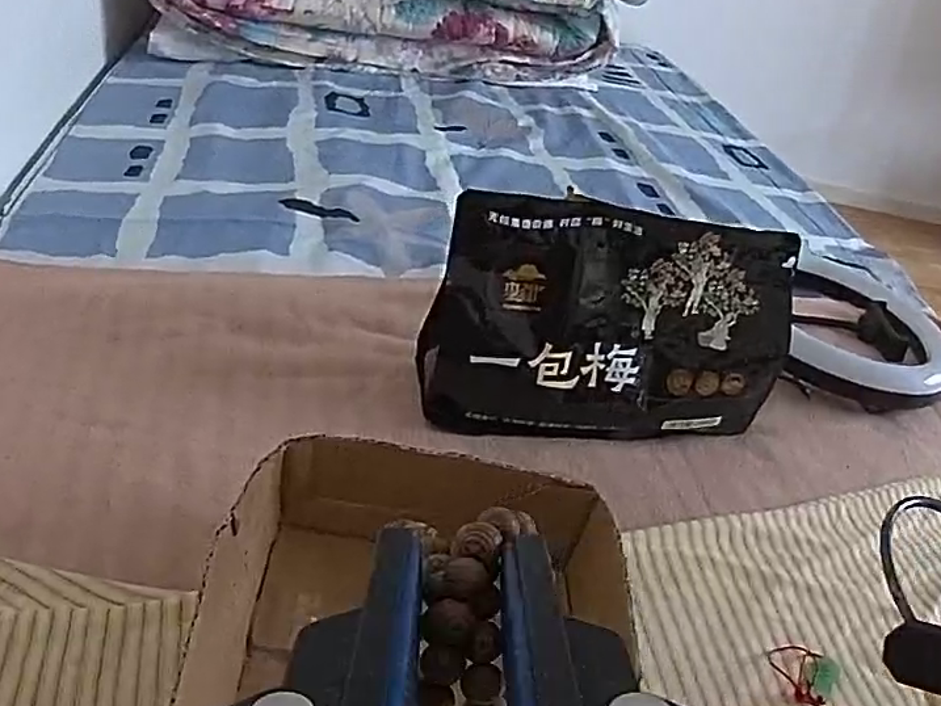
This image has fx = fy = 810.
| width across the black snack bag | 14.6 cm |
| front-most of the cardboard box near (294, 545), the black snack bag | The cardboard box |
